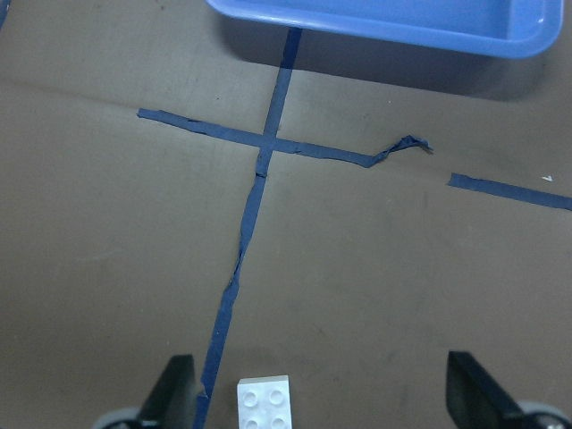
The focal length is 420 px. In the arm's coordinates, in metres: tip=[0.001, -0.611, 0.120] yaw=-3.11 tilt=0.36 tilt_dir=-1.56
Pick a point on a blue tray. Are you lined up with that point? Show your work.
Blue tray: at (509, 29)
Spot straight below the gripper: (306, 346)
Gap right in the image ≈ 0.165 m
Gap up in the image ≈ 0.231 m
Image right, in the arm's axes = (cos(yaw), sin(yaw)) = (cos(-3.11), sin(-3.11)) = (-1.000, -0.032)
Image up, in the arm's axes = (-sin(yaw), cos(yaw)) = (0.032, -1.000)
Move = gap right × image right + gap up × image up = 0.165 × (-1.000, -0.032) + 0.231 × (0.032, -1.000) = (-0.158, -0.236) m
New position = tip + move = (0.001, -0.611) + (-0.158, -0.236) = (-0.157, -0.847) m
Distance to move = √((-0.158)² + (-0.236)²) = 0.284 m
Lined up (within 0.02 m)? 0.284 ≥ 0.02, so no
